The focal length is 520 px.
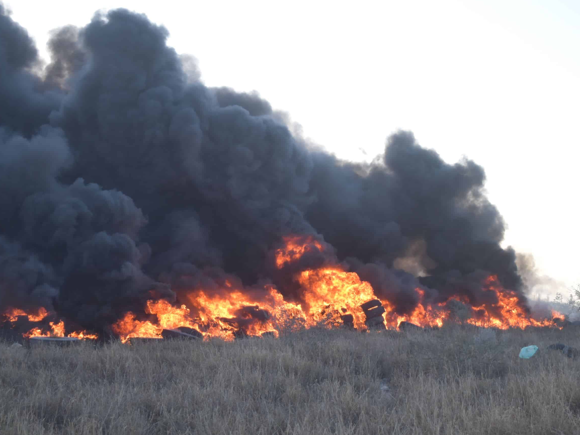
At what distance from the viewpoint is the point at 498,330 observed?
20.4 meters

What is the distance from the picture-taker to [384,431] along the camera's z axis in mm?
6148

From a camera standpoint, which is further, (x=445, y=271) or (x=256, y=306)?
(x=445, y=271)

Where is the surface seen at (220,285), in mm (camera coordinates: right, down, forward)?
(-3168, 3073, 23882)

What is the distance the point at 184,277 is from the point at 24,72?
16.4 meters

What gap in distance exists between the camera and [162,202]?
2816cm

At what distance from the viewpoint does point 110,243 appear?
2092 cm

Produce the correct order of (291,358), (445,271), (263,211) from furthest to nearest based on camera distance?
(445,271) → (263,211) → (291,358)

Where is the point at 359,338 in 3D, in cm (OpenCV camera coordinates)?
(204, 353, 1534)

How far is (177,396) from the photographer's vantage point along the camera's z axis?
767 centimetres

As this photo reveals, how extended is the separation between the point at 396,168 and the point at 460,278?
25.7 ft

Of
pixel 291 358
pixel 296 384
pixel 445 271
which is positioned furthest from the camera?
pixel 445 271

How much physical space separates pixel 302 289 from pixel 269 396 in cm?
1647

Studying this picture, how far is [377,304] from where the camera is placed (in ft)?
73.2

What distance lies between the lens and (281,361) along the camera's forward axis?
397 inches

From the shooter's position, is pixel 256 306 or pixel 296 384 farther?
pixel 256 306

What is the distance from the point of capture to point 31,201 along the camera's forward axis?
2259 cm

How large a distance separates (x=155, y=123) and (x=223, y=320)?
37.4 ft

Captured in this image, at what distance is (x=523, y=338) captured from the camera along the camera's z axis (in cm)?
1695

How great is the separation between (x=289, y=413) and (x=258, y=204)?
786 inches

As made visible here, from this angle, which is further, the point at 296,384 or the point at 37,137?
the point at 37,137

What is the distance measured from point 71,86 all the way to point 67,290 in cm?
1471

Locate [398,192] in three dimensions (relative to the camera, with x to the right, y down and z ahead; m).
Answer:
(6.71, -1.53, 32.24)
